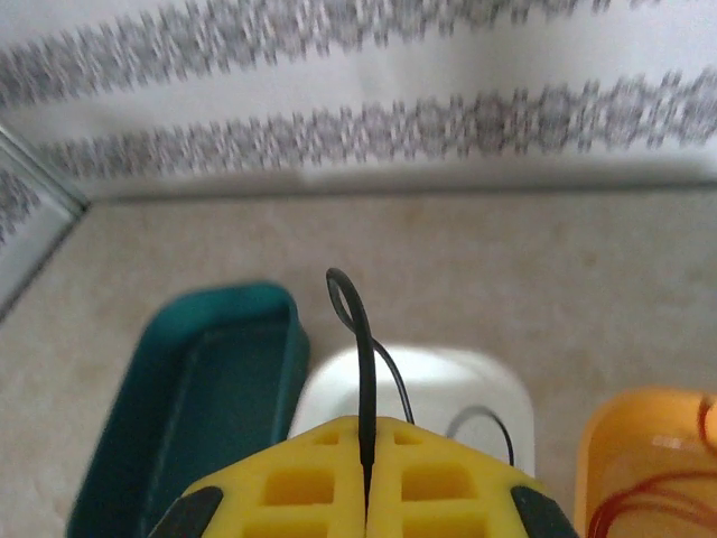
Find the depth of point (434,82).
Roughly 42.2 centimeters from the viewpoint.
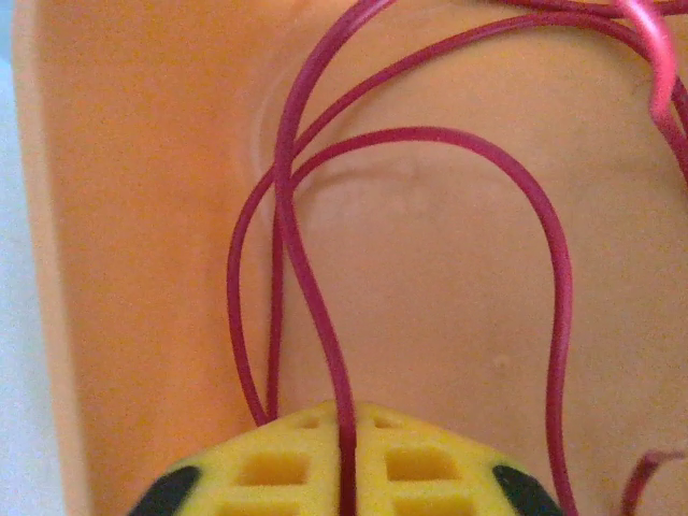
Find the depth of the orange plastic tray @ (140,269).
Roughly 9.0 centimeters from the viewpoint.
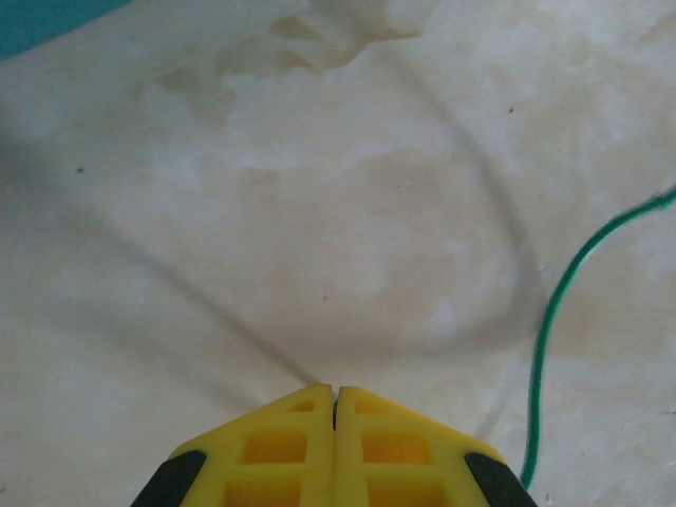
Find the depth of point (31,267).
Roughly 10.6 centimeters from the viewpoint.
